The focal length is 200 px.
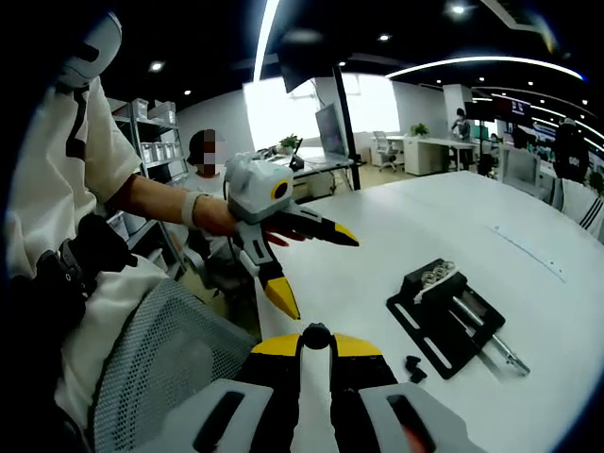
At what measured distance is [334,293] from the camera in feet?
1.028

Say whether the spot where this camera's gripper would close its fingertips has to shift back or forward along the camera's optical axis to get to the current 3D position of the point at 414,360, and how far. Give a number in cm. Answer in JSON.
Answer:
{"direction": "forward", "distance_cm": 4.7}

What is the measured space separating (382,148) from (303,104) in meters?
2.087

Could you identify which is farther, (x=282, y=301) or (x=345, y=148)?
(x=345, y=148)

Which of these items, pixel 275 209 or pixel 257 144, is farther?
pixel 257 144

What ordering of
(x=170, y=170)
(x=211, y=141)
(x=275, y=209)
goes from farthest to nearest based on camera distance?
(x=170, y=170), (x=211, y=141), (x=275, y=209)

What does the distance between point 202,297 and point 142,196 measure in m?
1.406

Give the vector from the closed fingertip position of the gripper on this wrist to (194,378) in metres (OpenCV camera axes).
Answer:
(-0.125, 0.083, 0.018)

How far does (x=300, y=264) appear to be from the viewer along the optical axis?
1.302ft

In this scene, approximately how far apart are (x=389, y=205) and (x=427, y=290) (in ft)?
1.339

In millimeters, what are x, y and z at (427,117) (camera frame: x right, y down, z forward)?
(3349, -3536, 4288)

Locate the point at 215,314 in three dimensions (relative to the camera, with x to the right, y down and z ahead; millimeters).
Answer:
(-121, 95, 220)

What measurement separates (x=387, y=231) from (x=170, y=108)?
305.5 cm

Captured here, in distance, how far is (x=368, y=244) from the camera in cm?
41.6

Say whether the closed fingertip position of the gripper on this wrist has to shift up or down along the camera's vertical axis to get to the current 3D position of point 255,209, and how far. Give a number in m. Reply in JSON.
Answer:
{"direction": "up", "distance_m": 0.097}

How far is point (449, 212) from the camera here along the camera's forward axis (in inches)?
18.79

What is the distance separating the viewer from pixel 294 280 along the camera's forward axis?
0.356 m

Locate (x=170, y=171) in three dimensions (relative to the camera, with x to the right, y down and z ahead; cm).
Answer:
(-218.0, -105.5, 240.1)

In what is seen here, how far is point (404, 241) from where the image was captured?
1.317 ft

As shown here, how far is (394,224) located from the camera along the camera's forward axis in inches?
18.72

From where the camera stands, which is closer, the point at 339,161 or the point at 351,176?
the point at 339,161

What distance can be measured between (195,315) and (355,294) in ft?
0.753

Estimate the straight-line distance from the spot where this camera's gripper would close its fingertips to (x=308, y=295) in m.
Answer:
0.194

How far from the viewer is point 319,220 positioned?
0.294 meters

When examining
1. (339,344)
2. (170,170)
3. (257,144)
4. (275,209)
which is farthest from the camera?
(257,144)

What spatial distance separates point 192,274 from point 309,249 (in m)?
1.770

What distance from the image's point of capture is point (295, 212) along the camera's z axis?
0.287m
